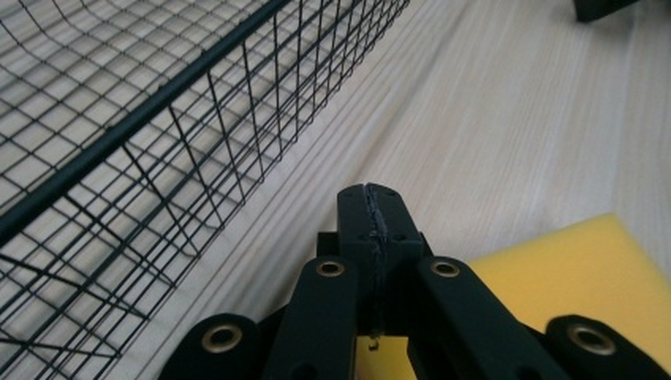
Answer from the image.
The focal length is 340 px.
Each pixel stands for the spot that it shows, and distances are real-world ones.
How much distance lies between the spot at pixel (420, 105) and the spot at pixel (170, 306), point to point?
~15 centimeters

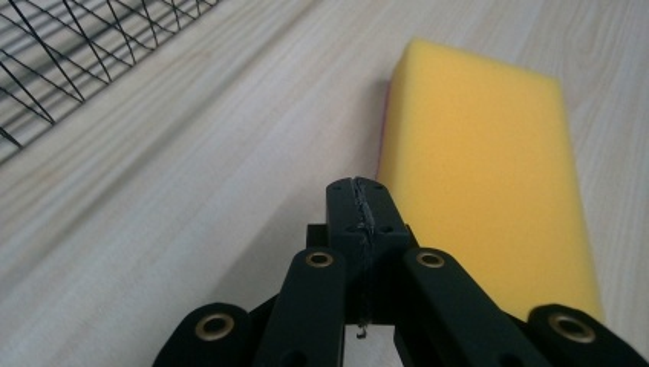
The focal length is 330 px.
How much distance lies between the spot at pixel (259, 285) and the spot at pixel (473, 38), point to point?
~18 centimeters

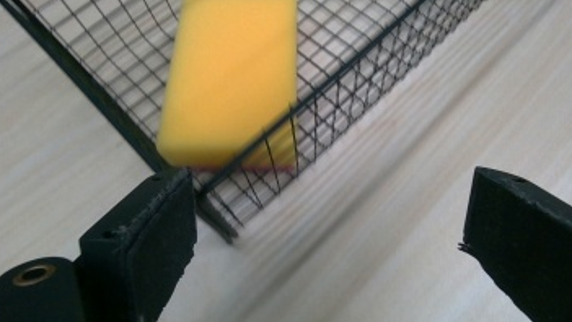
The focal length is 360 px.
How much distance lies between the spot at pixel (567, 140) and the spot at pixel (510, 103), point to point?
~4 centimeters

